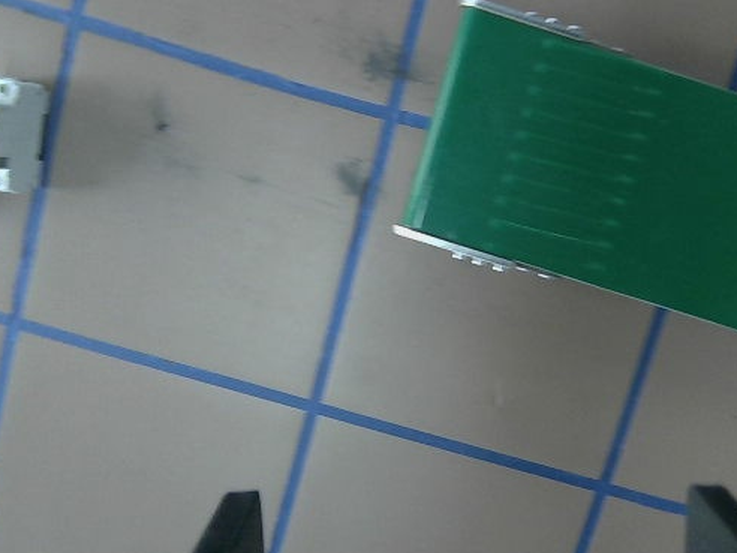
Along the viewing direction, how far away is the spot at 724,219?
439 mm
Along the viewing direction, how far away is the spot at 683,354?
530 mm
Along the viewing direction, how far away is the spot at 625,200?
443 mm
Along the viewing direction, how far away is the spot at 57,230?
551 mm
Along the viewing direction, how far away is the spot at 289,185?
532 mm
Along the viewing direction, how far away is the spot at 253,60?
519 mm
